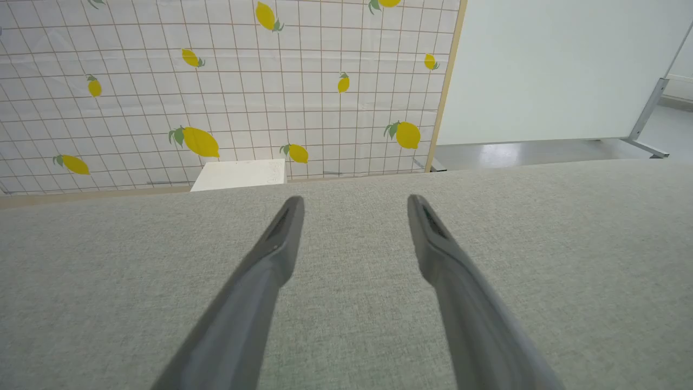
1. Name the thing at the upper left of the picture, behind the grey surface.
A lemon-patterned grid backdrop
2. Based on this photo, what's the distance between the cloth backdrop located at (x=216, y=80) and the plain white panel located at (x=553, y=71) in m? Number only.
1.200
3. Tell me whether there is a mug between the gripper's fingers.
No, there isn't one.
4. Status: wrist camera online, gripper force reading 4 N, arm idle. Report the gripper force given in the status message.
4 N
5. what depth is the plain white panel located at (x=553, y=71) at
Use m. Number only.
1.011
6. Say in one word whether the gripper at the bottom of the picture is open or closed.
Open
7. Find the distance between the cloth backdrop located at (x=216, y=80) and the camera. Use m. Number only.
0.656
